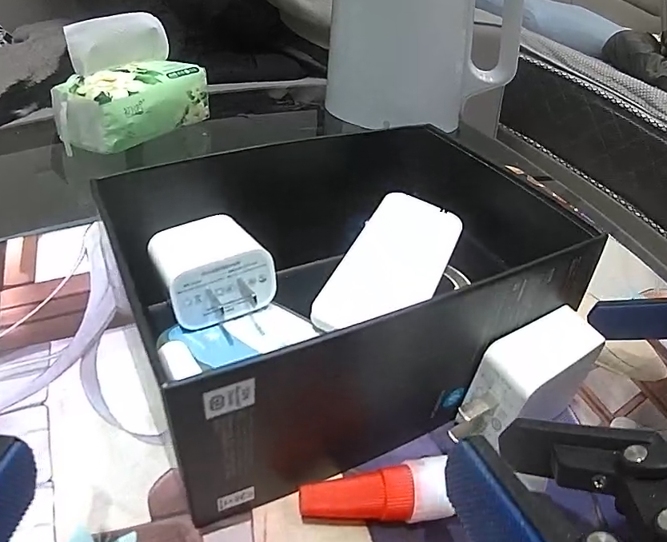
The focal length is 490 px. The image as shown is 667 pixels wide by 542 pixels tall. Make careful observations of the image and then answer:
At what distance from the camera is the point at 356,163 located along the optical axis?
24.3 centimetres

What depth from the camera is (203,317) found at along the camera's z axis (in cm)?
18.6

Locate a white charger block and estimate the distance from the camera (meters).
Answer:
[537,369], 0.157 meters

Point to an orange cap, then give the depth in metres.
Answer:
(372, 488), 0.144 metres

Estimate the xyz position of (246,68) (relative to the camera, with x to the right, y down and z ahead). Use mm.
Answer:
(-153, -389, 874)

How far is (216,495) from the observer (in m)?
0.133

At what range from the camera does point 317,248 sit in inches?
10.16

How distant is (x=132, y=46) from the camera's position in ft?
1.263

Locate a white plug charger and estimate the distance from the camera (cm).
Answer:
(209, 269), 17.9 cm

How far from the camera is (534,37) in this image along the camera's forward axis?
1048mm

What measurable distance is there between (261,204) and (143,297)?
70mm

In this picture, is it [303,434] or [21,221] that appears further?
[21,221]

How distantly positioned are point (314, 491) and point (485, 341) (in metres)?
0.076

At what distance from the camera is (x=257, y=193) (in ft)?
0.727

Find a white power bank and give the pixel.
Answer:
[384,261]

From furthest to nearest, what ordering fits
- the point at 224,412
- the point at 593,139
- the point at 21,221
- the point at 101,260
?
the point at 593,139 → the point at 21,221 → the point at 101,260 → the point at 224,412

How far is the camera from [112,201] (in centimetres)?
18.4

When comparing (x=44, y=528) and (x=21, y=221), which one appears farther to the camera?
(x=21, y=221)

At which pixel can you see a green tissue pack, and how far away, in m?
[129, 102], 0.359 m

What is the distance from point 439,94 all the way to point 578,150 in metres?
0.689

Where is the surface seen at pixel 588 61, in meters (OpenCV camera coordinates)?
(0.597, -0.471, 0.937)

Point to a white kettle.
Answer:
(405, 14)

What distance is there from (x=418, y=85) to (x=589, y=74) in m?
0.727
